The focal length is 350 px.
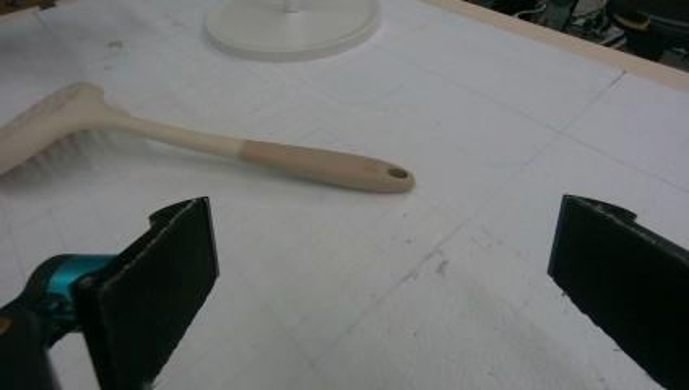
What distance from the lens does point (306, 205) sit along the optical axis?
0.233 m

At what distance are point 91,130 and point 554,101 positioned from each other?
39.3 cm

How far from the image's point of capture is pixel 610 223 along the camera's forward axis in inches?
2.92

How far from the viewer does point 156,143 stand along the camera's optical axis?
28.1cm

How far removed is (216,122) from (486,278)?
0.780ft

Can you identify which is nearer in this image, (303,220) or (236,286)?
(236,286)

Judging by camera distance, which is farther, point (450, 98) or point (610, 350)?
point (450, 98)

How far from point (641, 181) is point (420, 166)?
14.8 centimetres

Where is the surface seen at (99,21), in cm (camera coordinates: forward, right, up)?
(44.5, -31.0, 22.0)

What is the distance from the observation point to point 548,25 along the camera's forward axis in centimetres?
148.9

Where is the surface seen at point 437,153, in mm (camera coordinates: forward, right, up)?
(262, 70, 30)

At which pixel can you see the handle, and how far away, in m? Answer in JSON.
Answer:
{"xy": [246, 150], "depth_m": 0.237}

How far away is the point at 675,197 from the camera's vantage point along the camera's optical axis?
22.7 centimetres

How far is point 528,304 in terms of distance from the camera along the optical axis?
183mm

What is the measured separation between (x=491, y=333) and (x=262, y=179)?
0.171m

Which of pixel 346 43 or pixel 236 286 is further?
pixel 346 43

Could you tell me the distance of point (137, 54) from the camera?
38.5 centimetres

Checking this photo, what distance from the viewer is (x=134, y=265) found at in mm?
61
